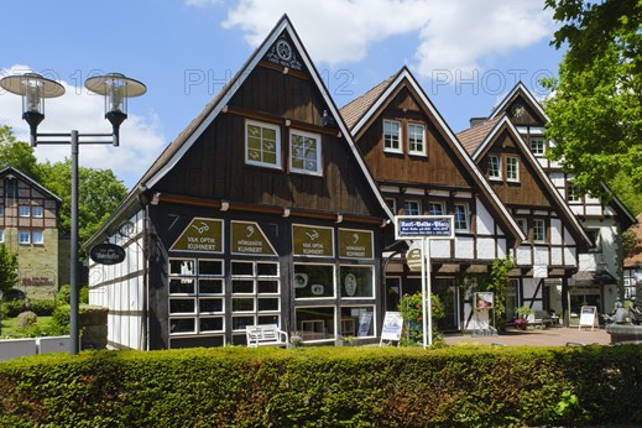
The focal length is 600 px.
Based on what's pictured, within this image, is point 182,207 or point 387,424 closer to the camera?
point 387,424

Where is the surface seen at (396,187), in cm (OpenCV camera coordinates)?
(292, -103, 2324)

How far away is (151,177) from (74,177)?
3895 millimetres

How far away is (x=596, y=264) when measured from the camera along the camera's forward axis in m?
33.1

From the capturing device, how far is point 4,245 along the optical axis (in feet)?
133

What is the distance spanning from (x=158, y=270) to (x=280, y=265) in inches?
130

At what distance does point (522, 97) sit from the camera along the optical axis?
30286mm

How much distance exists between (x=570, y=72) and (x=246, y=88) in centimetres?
826

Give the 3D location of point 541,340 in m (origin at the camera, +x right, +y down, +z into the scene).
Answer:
(7.86, 4.53, 21.52)

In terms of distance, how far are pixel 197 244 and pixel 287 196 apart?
294 centimetres

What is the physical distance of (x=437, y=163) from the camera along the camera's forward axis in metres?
24.2

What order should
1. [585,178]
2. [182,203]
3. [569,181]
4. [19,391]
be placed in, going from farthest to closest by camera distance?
[569,181]
[585,178]
[182,203]
[19,391]

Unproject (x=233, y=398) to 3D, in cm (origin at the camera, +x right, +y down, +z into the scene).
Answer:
(-129, 271, 872)

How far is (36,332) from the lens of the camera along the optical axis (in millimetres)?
16016

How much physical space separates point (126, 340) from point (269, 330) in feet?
12.1

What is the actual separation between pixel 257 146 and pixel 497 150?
1535 centimetres

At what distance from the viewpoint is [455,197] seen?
24.7 meters

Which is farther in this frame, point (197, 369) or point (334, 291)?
point (334, 291)

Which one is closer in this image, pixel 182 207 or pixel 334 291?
pixel 182 207

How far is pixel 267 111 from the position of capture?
15553 mm

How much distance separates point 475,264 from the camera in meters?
24.6

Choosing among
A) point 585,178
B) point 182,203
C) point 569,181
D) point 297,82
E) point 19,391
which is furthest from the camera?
point 569,181

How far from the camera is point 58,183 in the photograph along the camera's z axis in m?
67.6
